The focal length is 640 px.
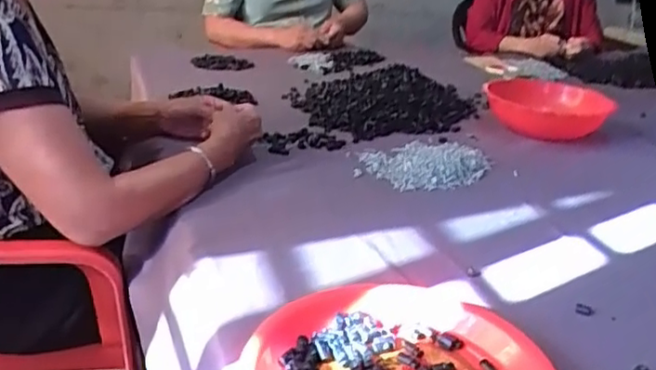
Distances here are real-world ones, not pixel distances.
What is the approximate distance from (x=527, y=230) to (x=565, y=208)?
0.348 feet

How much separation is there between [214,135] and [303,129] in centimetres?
24.7

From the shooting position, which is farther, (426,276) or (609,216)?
(609,216)

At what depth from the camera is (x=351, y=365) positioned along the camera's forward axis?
557mm

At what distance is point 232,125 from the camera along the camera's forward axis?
37.02 inches

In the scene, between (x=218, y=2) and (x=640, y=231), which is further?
(x=218, y=2)

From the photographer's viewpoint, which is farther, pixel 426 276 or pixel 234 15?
pixel 234 15

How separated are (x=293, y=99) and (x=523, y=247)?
2.269 feet

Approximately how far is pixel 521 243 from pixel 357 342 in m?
0.308

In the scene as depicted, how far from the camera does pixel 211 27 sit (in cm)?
185.4

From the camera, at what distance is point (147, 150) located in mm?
1110

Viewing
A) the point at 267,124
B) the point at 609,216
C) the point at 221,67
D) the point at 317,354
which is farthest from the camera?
the point at 221,67

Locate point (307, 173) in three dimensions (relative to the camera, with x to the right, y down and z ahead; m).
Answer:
(-0.032, -0.018, 0.972)

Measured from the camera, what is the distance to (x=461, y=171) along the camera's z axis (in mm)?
995

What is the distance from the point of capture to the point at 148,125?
1116 mm

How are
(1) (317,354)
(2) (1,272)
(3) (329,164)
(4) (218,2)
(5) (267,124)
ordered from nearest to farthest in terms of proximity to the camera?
(1) (317,354)
(2) (1,272)
(3) (329,164)
(5) (267,124)
(4) (218,2)

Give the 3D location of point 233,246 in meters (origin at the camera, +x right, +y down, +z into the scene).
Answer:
(-0.117, 0.077, 0.789)

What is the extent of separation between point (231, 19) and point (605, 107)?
105.1cm

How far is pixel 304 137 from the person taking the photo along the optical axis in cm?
112.1

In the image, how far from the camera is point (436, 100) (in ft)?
4.089

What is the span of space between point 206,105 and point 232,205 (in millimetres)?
290

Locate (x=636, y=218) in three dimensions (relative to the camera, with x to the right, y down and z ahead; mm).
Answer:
(430, 46, 889)

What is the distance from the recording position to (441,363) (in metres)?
0.569
